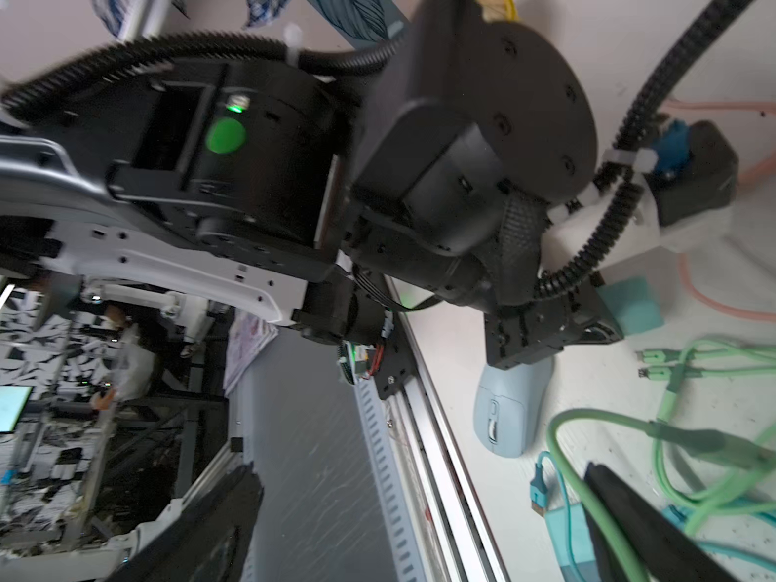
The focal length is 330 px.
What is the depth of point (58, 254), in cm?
24.5
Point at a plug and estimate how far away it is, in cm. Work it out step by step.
Pixel: (537, 486)
Edge pixels: (539, 463), (539, 514)
Size in pixels = 514 - 463 = 51 px
Actual size ≈ 4.2 cm
Distance from the camera = focal length * actual size / size in pixels = 330 * 4.2 / 51 = 27.2 cm
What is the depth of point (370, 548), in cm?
39.6
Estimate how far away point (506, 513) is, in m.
0.30
